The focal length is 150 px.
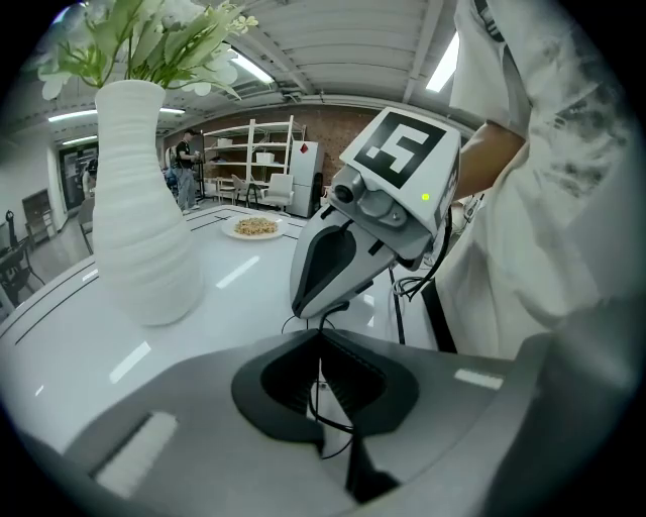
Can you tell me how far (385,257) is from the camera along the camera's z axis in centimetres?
11.1

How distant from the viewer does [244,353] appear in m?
0.063

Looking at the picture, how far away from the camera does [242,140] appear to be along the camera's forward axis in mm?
3158

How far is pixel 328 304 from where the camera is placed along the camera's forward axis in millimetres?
123

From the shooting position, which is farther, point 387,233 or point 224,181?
point 224,181

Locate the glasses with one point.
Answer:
(325,403)

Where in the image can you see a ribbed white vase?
[140,223]

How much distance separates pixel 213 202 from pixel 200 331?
425.7 centimetres

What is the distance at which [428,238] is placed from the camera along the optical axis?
95mm

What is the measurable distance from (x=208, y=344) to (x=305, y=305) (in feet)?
0.321

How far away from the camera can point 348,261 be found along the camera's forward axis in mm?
125

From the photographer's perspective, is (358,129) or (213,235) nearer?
(213,235)

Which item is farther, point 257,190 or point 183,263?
point 257,190

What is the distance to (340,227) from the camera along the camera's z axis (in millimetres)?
137

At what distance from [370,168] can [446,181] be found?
52 millimetres

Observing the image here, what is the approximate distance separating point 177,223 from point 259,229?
0.213m

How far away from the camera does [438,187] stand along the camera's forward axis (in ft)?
0.229

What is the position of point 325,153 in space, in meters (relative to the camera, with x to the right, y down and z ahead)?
(0.180, -2.283, 3.045)

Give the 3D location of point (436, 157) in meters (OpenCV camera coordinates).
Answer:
(0.072, -0.060, 0.068)
